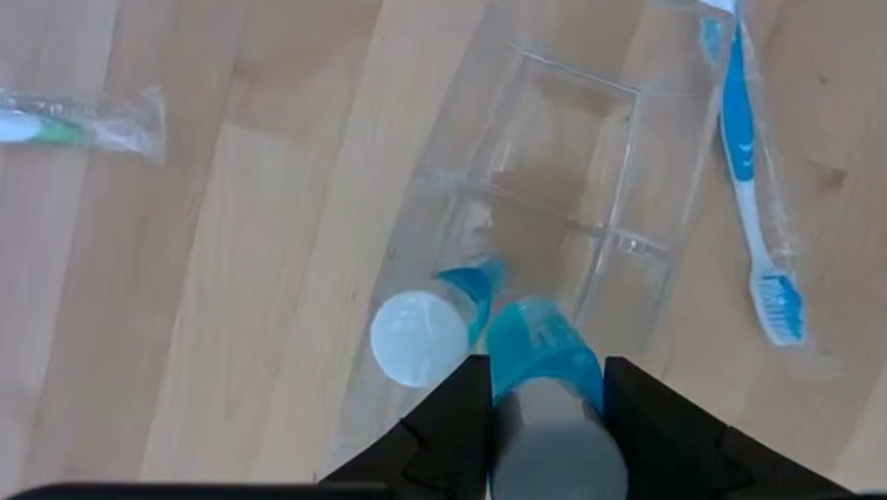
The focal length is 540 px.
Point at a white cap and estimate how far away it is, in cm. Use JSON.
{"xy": [417, 333], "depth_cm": 12.1}
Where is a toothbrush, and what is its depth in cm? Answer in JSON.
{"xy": [775, 290], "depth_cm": 19.9}
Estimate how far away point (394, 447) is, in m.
0.067
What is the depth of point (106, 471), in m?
0.230
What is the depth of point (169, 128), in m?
0.207
